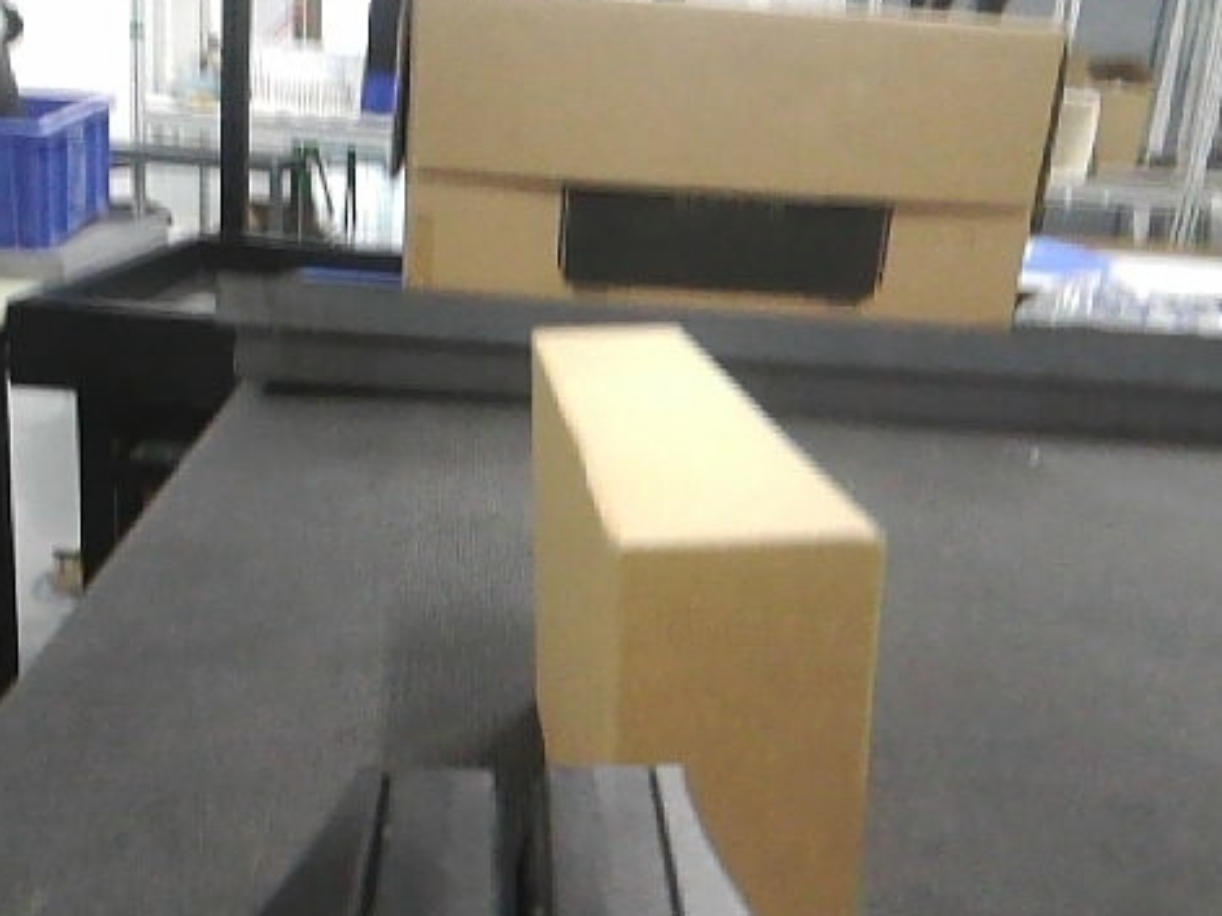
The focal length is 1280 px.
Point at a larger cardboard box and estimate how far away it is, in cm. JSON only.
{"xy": [797, 125], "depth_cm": 92.6}
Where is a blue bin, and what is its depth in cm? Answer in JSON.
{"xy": [1, 180], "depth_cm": 153.2}
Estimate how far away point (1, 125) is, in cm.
150.8
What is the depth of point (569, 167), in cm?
92.5
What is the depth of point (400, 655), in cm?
53.6
